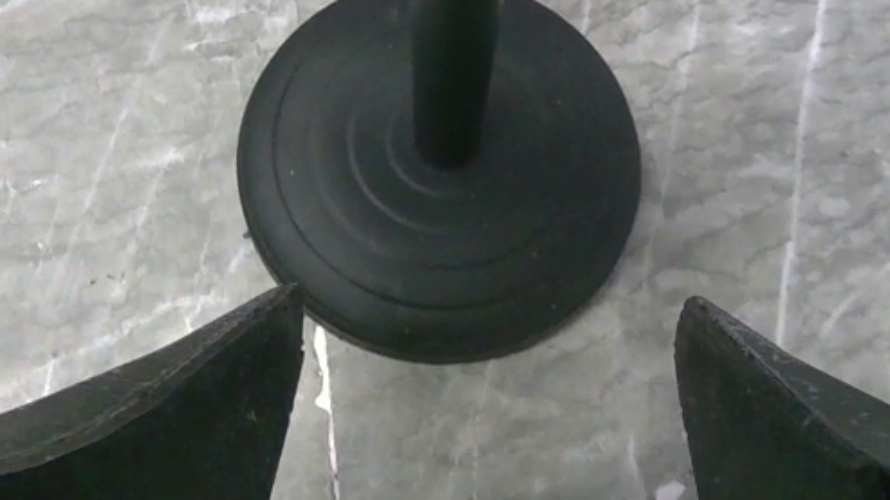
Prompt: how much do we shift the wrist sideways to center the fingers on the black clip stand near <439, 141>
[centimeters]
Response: Left 1.4 cm

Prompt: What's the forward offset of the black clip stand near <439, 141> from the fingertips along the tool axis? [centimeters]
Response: Roughly 5.4 cm

